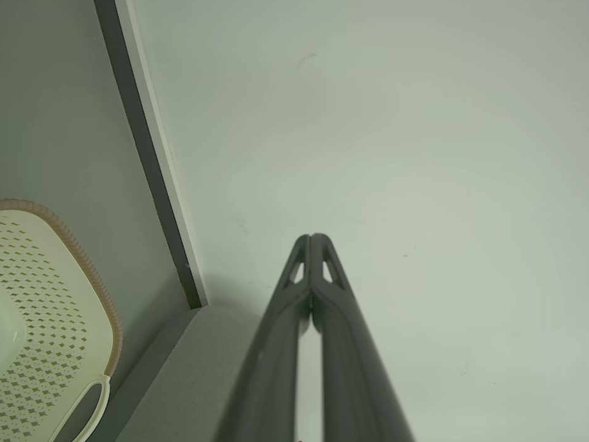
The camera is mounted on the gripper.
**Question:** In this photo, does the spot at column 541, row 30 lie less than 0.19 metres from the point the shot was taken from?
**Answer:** No

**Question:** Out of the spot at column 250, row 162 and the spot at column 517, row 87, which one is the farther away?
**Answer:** The spot at column 250, row 162

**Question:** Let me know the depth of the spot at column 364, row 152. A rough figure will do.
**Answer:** 0.45 metres

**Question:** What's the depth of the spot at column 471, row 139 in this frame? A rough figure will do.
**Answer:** 0.41 metres

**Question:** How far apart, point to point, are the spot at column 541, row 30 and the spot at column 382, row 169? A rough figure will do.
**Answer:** 0.26 metres

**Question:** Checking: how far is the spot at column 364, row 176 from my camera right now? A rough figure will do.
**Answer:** 0.47 metres

